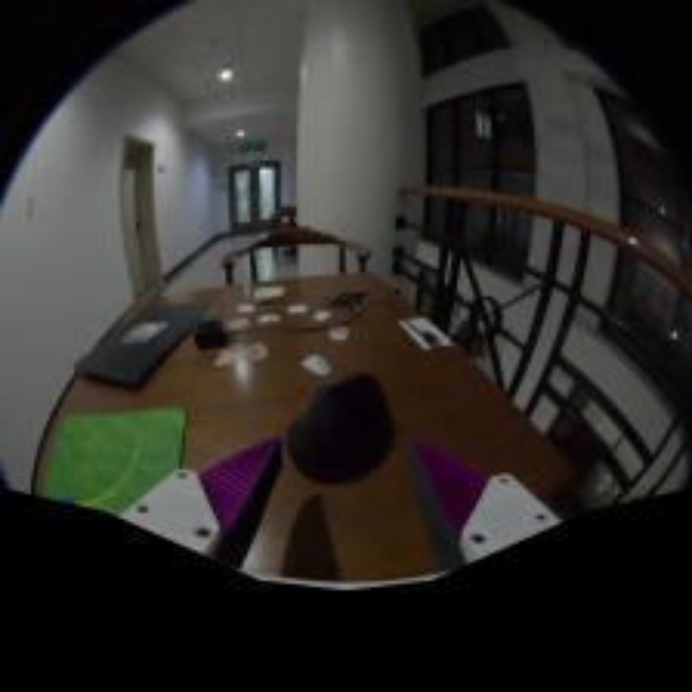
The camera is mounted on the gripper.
black hat in frame:
yes
measured depth of the spot at (415, 189):
4 feet
can see the table:
yes
